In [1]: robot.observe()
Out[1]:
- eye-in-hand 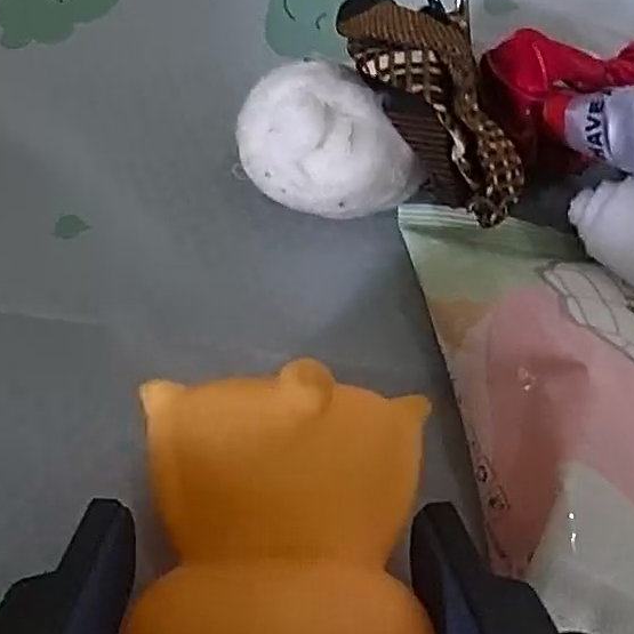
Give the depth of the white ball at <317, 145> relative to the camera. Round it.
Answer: 16 cm
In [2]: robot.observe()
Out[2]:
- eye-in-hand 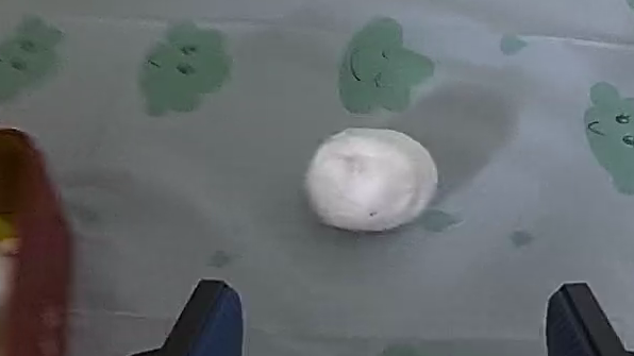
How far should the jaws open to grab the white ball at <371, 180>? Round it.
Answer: 5 cm
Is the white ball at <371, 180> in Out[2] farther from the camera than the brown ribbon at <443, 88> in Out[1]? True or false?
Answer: true
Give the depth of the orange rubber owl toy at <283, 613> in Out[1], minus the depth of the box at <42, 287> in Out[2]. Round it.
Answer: -9 cm
